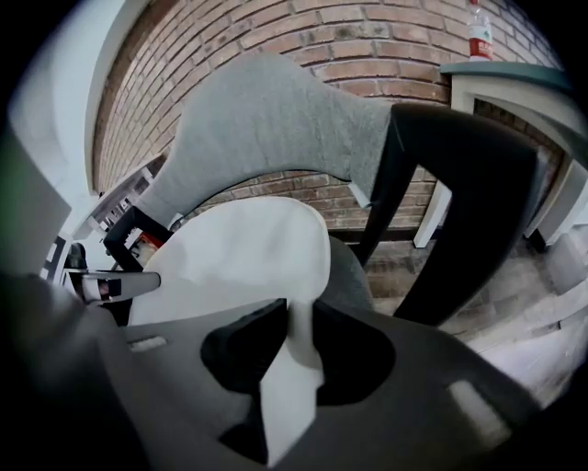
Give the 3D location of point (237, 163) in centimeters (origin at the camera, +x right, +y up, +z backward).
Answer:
(-13.6, 16.1, -29.0)

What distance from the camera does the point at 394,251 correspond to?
63.2cm

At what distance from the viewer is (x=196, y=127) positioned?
0.229m

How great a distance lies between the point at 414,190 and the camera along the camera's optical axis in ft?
1.465

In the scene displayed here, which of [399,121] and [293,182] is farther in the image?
[293,182]

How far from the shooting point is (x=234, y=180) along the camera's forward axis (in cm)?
32.0

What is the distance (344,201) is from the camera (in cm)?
57.0

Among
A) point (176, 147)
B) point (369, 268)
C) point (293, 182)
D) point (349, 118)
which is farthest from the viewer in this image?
point (369, 268)

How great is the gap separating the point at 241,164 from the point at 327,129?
0.695 ft

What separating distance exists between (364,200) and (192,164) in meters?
0.372

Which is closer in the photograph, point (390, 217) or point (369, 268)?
point (390, 217)

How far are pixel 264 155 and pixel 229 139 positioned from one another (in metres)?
0.089

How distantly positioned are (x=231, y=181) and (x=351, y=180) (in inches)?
10.99

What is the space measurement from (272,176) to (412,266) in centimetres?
77.4

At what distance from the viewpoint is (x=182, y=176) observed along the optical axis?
0.881ft

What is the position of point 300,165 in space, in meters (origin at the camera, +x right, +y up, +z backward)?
(0.010, 0.134, -0.259)

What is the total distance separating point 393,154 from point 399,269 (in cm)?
67.9

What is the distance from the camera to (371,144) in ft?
0.377

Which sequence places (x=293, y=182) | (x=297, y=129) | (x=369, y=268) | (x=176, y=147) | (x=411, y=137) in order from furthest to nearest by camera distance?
1. (x=369, y=268)
2. (x=293, y=182)
3. (x=176, y=147)
4. (x=297, y=129)
5. (x=411, y=137)

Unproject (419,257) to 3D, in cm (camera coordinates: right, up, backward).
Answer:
(62.4, -12.4, -56.4)

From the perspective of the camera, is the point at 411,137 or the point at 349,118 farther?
the point at 349,118

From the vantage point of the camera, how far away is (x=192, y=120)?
0.723 ft

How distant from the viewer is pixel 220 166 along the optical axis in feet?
0.949
